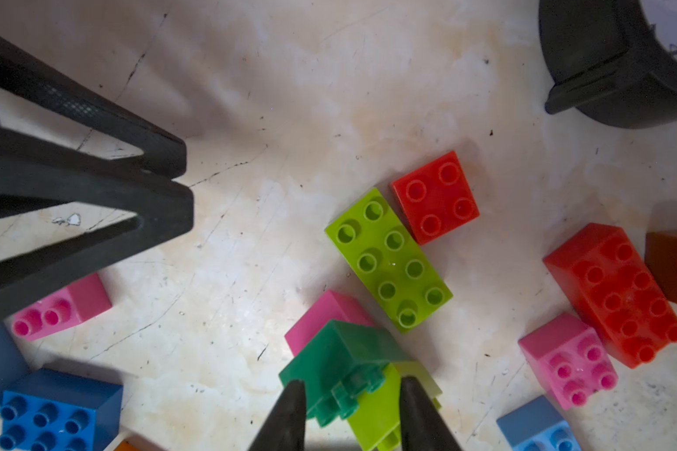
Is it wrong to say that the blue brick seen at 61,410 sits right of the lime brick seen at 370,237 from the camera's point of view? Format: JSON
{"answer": "yes"}
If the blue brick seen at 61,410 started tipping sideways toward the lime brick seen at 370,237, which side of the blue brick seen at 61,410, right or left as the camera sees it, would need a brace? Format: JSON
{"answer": "right"}
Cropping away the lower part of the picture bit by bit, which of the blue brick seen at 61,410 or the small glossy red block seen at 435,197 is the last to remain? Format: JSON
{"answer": "the small glossy red block"}
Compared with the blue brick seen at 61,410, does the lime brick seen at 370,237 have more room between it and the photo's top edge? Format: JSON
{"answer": "no"}
